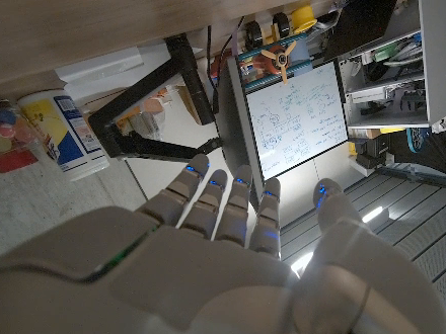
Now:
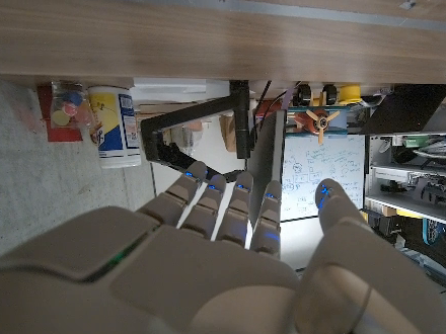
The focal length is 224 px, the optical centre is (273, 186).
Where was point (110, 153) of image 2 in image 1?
[73, 163]
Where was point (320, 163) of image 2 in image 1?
[296, 107]
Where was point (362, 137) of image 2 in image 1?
[331, 65]
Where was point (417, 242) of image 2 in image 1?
[405, 153]
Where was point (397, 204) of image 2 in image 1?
[380, 124]
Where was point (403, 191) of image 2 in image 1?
[383, 109]
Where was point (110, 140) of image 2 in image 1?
[66, 150]
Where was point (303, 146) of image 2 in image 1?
[274, 94]
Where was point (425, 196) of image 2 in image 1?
[404, 107]
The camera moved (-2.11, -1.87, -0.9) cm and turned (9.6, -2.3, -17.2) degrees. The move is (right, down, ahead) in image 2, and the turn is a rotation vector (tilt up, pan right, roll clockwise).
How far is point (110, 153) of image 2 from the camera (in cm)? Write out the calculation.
In image 1: (73, 163)
Lens distortion: small
Corrected for the turn = (73, 163) rotated by (-9.6, 2.3, 17.2) degrees = (102, 147)
Parallax in x = 102 − 110 = -8 px, too small to triangulate
Estimated depth ≈ 65.2 cm
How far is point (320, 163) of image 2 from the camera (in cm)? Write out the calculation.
In image 1: (296, 107)
Lens distortion: small, but non-square pixels can throw off triangulation
Estimated depth ≈ 228.3 cm
